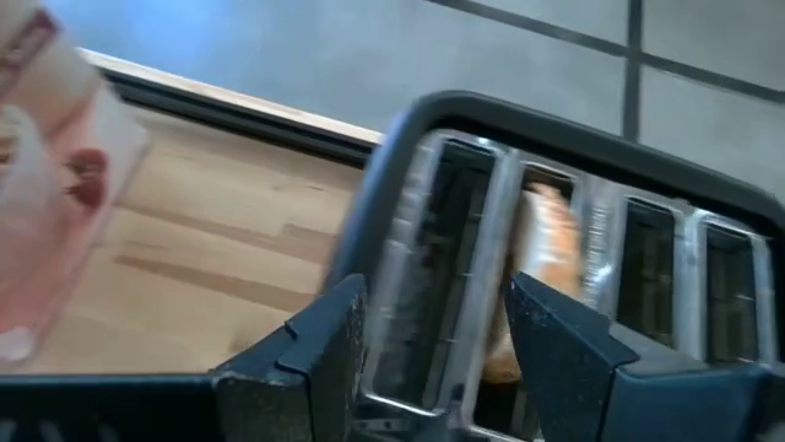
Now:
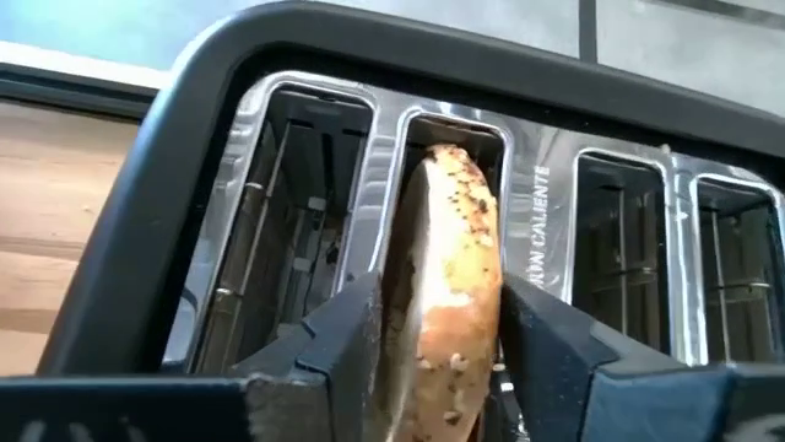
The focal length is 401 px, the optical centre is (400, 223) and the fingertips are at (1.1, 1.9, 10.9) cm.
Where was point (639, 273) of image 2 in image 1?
[658, 282]
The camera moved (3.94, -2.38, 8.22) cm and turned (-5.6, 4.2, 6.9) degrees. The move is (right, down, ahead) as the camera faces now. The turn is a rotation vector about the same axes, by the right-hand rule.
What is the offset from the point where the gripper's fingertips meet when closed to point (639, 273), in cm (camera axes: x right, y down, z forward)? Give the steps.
In image 1: (658, 282)
Lens distortion: small
Without the rotation = (658, 282) rotated by (5.6, -4.2, -6.9) degrees = (620, 213)
Disparity in y = 213 - 273 = -60 px
Pixels from centre = 213 - 223 = -10 px
Depth = (focal length * move down - pixels from centre * move ahead) / disparity = (401 * (-2.38) - (-10) * 8.22) / (-60) = (-954.38 - (-82.2)) / (-60) = -872.18 / (-60) = 14.5 cm
Right of the camera = (x - centre x) * depth / focal length = (639 - 400) * 14.5 / 401 = 8.6 cm
Down from the camera = (y - centre y) * depth / focal length = (273 - 223) * 14.5 / 401 = 1.8 cm
Offset = (right, down, depth) - fingertips = (8.6, 1.8, 14.5) - (1.1, 1.9, 10.9) = (7.5, -0.1, 3.6) cm
Between the fingers? no
